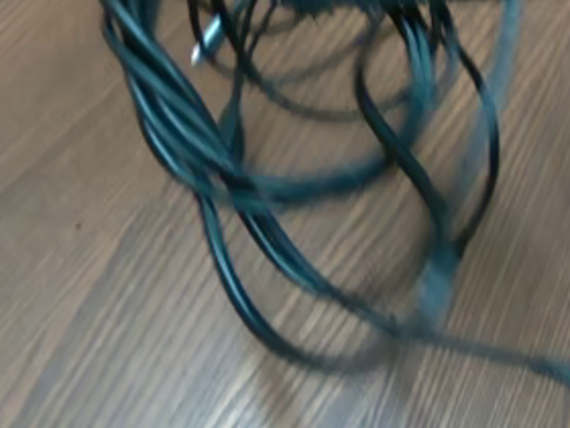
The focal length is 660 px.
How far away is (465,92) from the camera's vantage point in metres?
0.484

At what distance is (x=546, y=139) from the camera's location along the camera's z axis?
17.84 inches

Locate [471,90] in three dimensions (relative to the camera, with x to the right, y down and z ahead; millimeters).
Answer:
(137, -91, 484)

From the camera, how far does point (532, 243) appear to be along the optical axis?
16.09 inches

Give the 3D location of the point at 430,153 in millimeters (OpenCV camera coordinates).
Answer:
(100, -41, 454)

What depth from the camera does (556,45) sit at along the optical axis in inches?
19.79

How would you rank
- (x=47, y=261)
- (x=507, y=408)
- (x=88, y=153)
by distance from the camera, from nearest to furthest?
(x=507, y=408), (x=47, y=261), (x=88, y=153)

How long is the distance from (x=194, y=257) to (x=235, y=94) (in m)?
0.141

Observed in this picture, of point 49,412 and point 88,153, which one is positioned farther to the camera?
point 88,153

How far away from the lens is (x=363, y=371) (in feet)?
1.221

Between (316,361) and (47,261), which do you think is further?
(47,261)

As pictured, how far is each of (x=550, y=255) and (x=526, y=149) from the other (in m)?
0.084

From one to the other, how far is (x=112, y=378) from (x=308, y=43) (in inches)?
11.60

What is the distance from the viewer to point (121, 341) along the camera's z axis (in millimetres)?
395

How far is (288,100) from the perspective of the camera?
0.493 m

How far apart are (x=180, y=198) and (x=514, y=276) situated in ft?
0.725

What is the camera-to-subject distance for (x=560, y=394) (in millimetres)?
355

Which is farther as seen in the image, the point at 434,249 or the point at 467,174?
the point at 467,174

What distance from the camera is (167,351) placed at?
1.277ft

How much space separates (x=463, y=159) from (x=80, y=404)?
0.942ft

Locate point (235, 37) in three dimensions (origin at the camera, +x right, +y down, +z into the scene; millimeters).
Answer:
(-39, -140, 529)

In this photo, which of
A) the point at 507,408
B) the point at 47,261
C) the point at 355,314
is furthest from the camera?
the point at 47,261

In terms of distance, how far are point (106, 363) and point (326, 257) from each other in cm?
14.6
